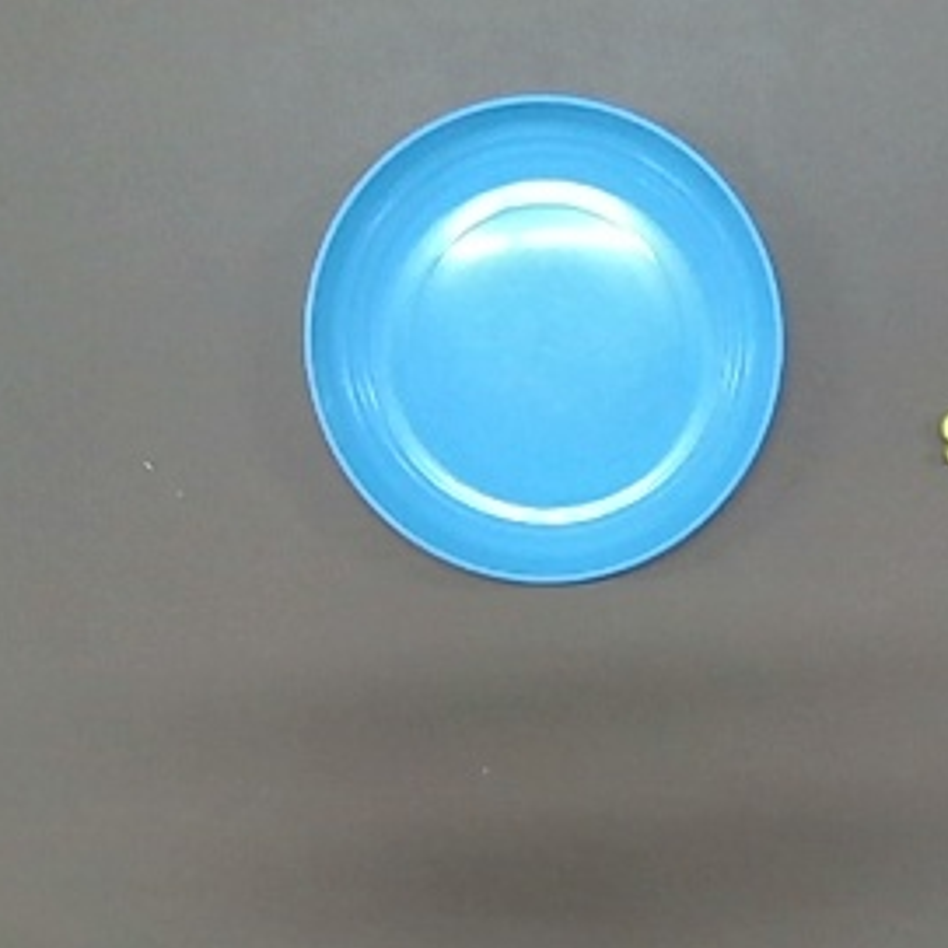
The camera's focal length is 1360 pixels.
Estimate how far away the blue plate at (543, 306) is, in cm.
55.4
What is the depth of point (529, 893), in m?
0.64
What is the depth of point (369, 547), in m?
0.60
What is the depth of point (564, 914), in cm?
64.0
